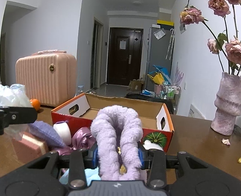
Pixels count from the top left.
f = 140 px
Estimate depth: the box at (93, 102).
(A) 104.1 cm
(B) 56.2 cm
B
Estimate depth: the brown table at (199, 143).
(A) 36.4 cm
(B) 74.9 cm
A
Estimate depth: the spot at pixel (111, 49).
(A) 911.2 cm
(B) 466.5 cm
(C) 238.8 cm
B
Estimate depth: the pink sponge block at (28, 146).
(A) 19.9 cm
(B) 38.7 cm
A
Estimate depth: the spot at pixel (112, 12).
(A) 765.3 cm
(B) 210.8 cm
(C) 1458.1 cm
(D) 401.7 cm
D
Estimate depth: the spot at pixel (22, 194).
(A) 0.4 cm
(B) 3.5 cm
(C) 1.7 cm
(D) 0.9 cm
B
